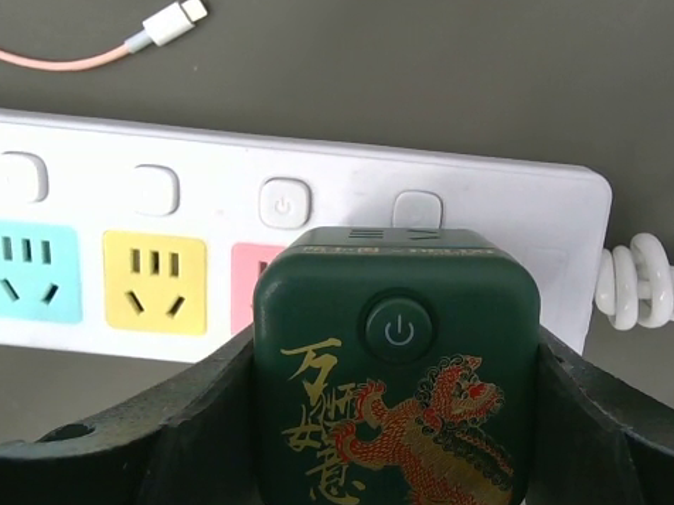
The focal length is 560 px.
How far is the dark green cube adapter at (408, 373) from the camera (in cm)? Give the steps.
Actual span ≈ 5.6 cm
Opposite edges: (256, 376), (532, 372)
Span in pixels = √((532 − 256)² + (376 − 372)²) = 276 px
Distance = focal length × actual span / span in pixels = 560 × 5.6 / 276 = 11.4 cm
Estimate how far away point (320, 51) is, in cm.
19.0
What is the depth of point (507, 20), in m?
0.187
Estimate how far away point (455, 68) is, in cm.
19.1
